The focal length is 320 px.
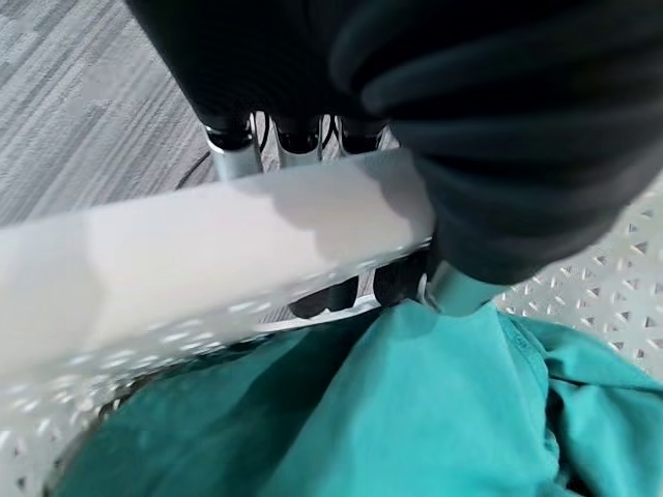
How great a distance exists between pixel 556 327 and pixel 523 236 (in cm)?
12.8

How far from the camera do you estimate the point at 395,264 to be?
0.339ft

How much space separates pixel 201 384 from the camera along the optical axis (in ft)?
0.372

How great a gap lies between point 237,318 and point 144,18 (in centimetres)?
6.7

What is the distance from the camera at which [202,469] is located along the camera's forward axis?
102 mm

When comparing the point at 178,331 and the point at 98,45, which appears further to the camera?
the point at 98,45

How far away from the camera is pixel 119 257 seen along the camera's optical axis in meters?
0.062

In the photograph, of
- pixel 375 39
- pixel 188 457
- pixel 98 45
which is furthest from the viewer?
pixel 98 45

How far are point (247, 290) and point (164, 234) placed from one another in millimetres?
20

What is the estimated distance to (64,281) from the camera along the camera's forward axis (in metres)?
0.060

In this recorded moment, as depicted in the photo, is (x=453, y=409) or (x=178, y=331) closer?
(x=178, y=331)

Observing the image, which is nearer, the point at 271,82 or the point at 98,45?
the point at 271,82

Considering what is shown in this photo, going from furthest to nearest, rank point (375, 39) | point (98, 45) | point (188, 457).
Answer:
point (98, 45), point (188, 457), point (375, 39)

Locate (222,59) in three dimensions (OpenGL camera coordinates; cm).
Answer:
(-2.4, 4.3, -6.7)

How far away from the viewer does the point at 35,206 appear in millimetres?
554

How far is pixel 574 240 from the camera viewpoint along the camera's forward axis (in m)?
0.067

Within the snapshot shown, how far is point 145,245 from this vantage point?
2.49 inches

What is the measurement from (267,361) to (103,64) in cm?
78.3

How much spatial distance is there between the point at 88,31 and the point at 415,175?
0.859 meters

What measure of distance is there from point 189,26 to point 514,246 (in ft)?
0.258

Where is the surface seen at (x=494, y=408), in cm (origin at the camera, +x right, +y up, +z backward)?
(5.3, -4.8, -11.0)

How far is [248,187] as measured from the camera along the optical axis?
71mm

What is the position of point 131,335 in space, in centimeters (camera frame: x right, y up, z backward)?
(-4.3, -1.4, -6.7)
